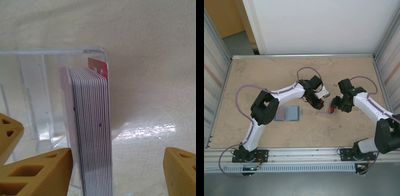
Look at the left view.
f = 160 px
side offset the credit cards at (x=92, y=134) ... left: 13 millimeters
